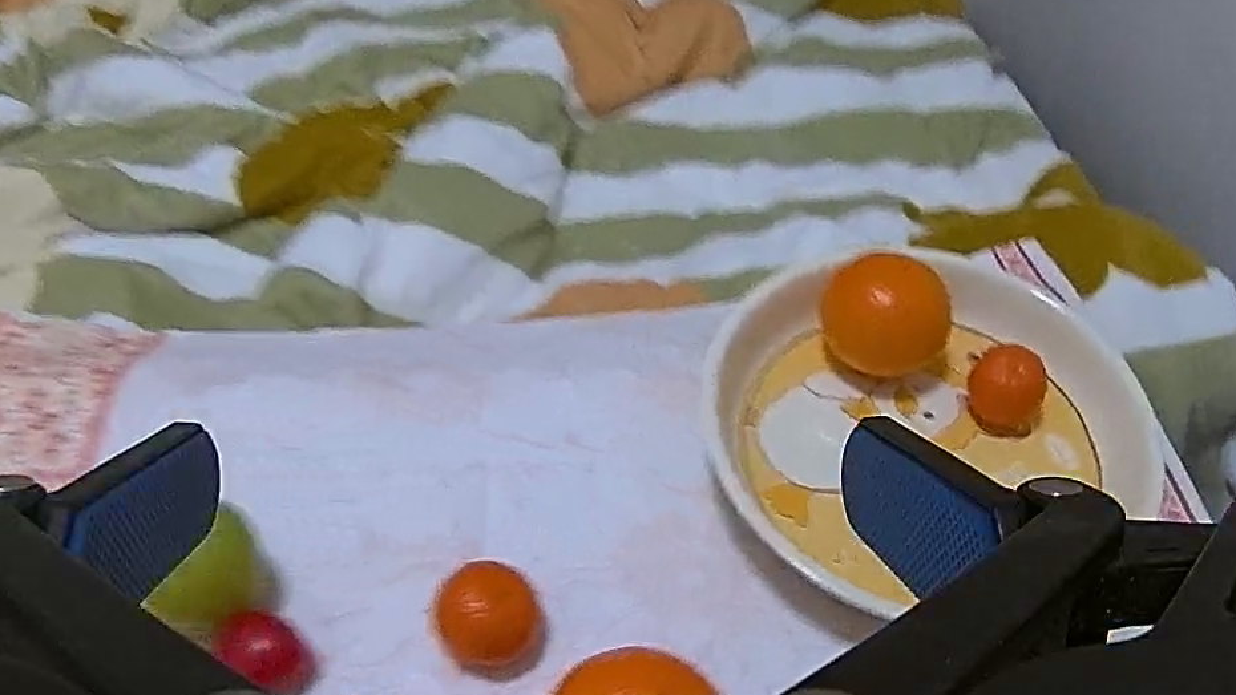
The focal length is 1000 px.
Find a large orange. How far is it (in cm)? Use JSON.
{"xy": [880, 308], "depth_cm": 39.9}
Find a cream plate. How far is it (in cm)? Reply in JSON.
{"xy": [778, 404], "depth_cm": 40.9}
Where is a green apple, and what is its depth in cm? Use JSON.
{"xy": [215, 584], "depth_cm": 30.9}
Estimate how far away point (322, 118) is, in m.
0.89
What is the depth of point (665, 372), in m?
0.43
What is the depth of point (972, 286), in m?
0.43
